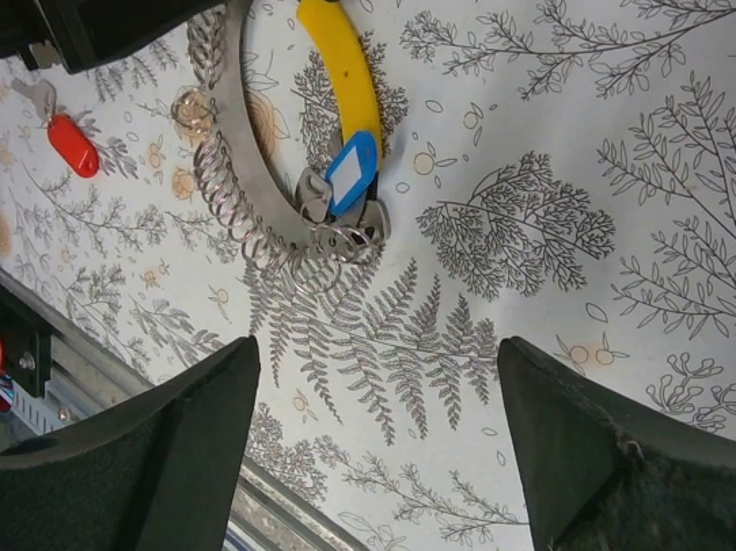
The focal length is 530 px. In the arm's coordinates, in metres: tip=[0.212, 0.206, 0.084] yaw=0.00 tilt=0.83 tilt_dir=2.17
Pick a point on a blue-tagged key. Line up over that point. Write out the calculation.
Blue-tagged key: at (352, 173)
Where the gripper would land: (484, 292)
Error right in the image ≈ -0.051 m
Error up in the image ≈ 0.047 m
Image right, in the arm's axes = (cos(yaw), sin(yaw)) = (cos(0.00), sin(0.00)) = (1.000, 0.000)
Image up, in the arm's axes = (-sin(yaw), cos(yaw)) = (0.000, 1.000)
Move = error right × image right + error up × image up = -0.051 × (1.000, 0.000) + 0.047 × (0.000, 1.000) = (-0.051, 0.047) m
New position = tip + move = (0.212, 0.206) + (-0.051, 0.047) = (0.161, 0.253) m
Distance to move = √((-0.051)² + 0.047²) = 0.069 m
Lined up already (within 0.02 m)? 0.069 ≥ 0.02, so no
